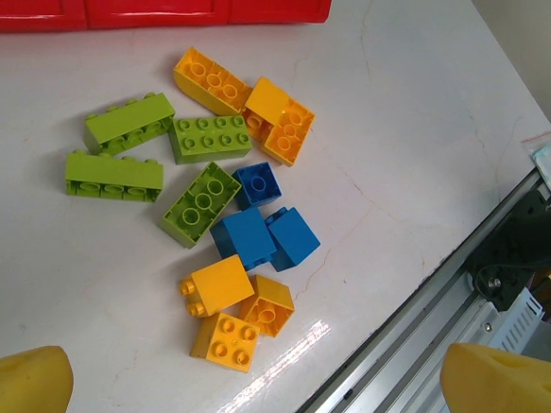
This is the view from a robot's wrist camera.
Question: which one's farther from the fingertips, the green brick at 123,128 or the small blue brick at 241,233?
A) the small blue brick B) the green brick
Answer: B

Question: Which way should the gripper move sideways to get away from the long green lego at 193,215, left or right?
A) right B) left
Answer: A

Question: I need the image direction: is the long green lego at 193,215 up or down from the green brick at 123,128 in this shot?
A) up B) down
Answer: B

